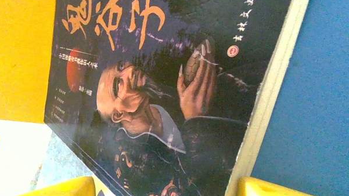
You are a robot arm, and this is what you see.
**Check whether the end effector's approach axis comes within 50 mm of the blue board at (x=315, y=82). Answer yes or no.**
No.

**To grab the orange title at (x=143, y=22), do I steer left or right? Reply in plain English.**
With respect to the fingers, the orange title at (x=143, y=22) is located on the left.

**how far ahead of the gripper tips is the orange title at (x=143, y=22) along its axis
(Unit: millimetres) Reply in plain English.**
The approach depth from the fingertips to the orange title at (x=143, y=22) is about 78 mm.

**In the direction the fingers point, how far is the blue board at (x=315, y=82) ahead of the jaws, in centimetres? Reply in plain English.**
The approach-axis offset between the TCP and the blue board at (x=315, y=82) is 1.4 cm.

